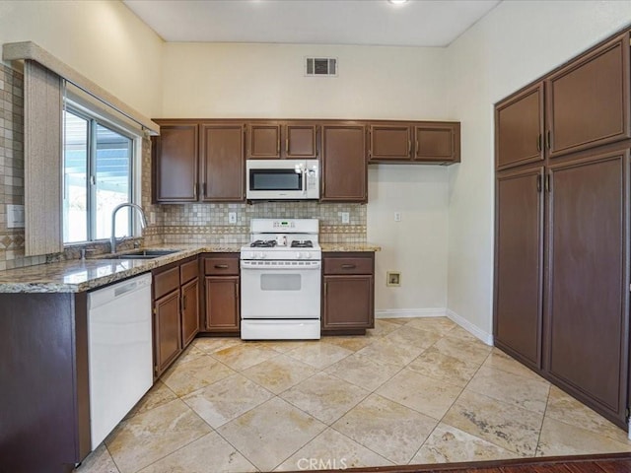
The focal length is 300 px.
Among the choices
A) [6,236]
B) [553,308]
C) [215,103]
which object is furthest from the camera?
[215,103]

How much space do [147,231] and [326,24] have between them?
2.75 meters

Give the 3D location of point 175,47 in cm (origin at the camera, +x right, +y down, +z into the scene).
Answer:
(-155, -208, 331)

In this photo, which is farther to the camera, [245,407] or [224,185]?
[224,185]

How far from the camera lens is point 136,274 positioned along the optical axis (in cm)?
178

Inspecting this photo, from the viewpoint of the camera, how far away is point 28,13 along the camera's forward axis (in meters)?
1.73

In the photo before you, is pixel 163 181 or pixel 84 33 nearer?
pixel 84 33

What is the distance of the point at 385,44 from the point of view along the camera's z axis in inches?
133

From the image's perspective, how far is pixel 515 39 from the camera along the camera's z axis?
2449 mm

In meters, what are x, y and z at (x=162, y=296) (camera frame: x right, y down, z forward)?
(-1.10, 0.43, 2.14)

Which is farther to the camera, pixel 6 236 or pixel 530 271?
pixel 530 271

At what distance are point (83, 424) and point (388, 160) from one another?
308 cm

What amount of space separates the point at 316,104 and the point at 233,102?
94 centimetres

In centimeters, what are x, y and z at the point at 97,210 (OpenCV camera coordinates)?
(-176, -21, 242)

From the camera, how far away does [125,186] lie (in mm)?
2842

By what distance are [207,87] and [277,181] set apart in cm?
141

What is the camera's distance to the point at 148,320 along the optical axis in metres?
1.92

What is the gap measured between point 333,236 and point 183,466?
246 cm

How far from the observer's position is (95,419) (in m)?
1.42

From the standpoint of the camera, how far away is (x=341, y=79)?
11.1ft

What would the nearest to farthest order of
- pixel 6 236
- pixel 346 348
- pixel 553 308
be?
pixel 6 236 → pixel 553 308 → pixel 346 348

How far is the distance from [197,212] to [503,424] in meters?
3.21

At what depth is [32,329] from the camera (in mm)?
1304
